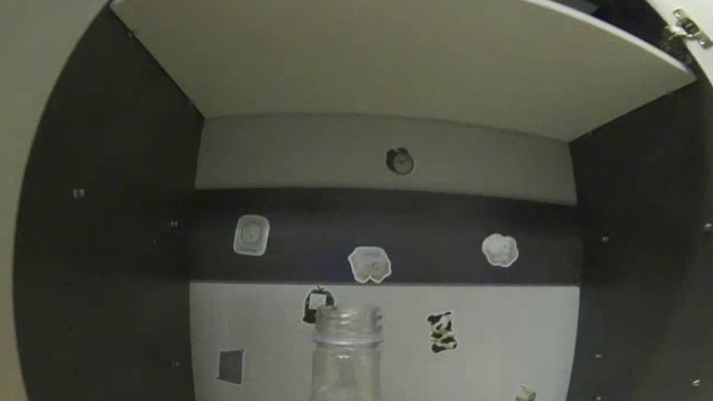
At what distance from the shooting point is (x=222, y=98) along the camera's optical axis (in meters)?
0.38

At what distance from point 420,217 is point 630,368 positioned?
309mm

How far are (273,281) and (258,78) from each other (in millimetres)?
243

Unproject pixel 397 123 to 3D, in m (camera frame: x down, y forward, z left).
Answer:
(-0.109, 0.433, -0.049)

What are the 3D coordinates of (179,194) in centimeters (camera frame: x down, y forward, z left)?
(-1.6, 34.8, 18.3)

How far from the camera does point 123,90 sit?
0.741 feet

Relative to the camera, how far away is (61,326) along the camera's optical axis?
0.14m

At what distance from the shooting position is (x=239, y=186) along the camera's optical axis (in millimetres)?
394

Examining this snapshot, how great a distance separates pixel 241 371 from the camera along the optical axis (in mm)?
334

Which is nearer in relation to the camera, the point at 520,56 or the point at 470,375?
the point at 520,56

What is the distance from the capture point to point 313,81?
0.36m

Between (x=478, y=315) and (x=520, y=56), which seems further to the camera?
(x=478, y=315)

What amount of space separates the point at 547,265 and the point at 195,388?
1.494 feet

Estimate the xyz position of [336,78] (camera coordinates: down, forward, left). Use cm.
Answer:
(-14.4, 35.2, 1.8)

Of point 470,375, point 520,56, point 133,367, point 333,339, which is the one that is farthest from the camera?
point 470,375

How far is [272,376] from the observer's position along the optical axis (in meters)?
0.34

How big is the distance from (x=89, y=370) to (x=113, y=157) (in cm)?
17.0

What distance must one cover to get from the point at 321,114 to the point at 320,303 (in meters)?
0.25

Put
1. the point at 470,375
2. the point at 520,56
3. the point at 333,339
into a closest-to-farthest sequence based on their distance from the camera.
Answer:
1. the point at 333,339
2. the point at 520,56
3. the point at 470,375

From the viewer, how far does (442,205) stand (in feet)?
1.33

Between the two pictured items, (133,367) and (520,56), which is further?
(520,56)

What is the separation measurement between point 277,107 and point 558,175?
0.36 metres

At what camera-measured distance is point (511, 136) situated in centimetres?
44.3
